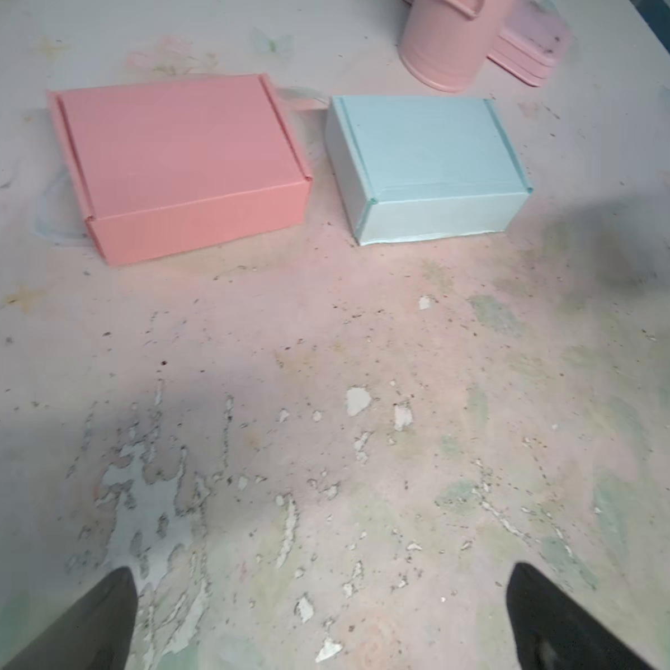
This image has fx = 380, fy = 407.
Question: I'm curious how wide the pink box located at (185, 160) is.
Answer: 15.2 cm

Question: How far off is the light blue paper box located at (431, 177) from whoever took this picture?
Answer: 30.1 cm

